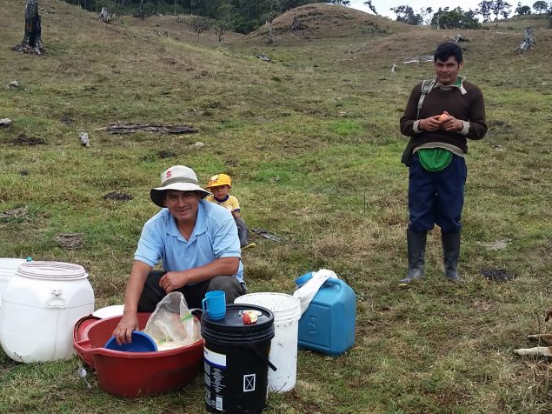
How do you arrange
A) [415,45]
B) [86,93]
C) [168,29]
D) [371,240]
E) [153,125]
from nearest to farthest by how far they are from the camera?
[371,240], [153,125], [86,93], [415,45], [168,29]

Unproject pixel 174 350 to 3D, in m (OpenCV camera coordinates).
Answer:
(-0.57, 0.80, 3.12)

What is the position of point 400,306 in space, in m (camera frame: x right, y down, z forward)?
(1.07, 0.86, 4.97)

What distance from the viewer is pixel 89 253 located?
6263 millimetres

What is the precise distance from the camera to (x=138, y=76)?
20079 millimetres

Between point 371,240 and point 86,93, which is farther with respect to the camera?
point 86,93

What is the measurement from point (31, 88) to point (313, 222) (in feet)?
43.0

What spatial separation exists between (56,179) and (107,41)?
63.6ft

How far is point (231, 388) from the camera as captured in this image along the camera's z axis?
2.97 metres

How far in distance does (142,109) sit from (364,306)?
40.5 ft

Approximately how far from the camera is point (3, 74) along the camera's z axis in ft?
61.1

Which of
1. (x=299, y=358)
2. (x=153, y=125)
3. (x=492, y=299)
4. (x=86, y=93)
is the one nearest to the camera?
(x=299, y=358)

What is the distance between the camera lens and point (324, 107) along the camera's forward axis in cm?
1755

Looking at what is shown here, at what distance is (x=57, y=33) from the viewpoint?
27.1 metres

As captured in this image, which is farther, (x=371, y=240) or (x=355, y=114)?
(x=355, y=114)

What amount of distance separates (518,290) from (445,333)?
1.30 meters

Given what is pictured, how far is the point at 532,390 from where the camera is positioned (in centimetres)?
339

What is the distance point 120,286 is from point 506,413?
11.4 feet

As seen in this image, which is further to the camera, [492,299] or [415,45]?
[415,45]

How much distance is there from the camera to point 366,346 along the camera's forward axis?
13.7 ft

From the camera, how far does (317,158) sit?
11879 mm

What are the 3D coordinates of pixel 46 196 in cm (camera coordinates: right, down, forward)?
(-349, -17, 835)

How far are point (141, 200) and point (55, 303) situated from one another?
5.08 m
